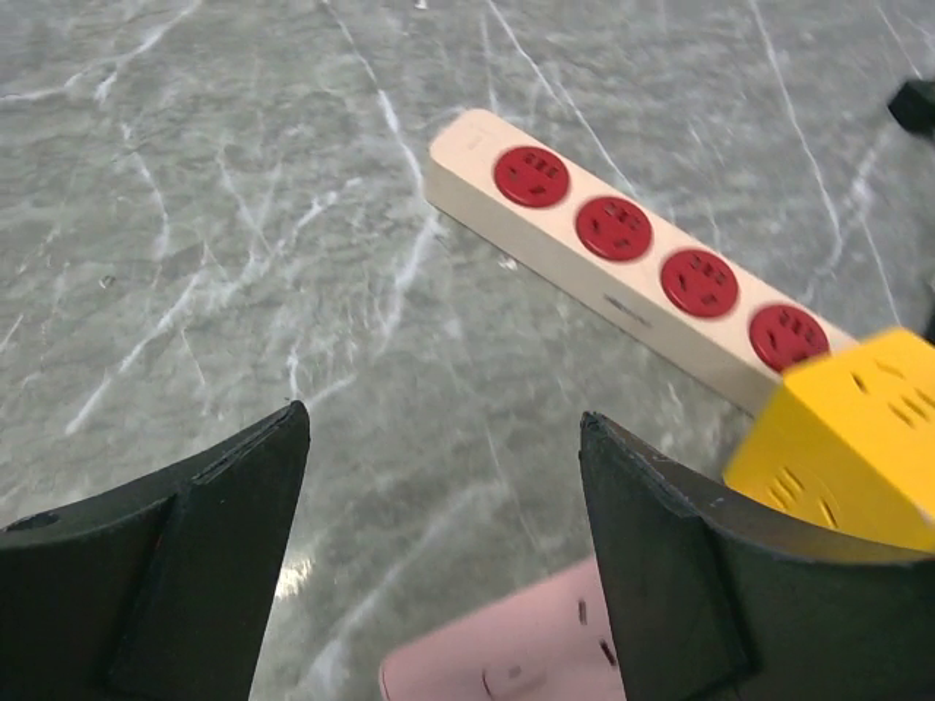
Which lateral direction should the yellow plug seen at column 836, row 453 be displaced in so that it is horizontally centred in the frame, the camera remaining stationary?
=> left
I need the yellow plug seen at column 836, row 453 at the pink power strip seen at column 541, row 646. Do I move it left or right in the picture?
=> left
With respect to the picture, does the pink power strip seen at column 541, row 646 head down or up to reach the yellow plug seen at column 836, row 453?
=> up
